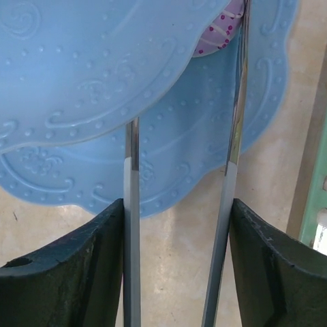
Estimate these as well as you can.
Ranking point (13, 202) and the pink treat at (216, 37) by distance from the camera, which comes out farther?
Point (13, 202) sits farther back.
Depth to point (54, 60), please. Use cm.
About 11.7 centimetres.
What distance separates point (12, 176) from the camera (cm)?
22.2 centimetres from the camera.
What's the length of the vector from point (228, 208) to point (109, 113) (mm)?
Close to 79 millimetres.
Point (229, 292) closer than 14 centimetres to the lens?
No.
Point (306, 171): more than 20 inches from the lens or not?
No.
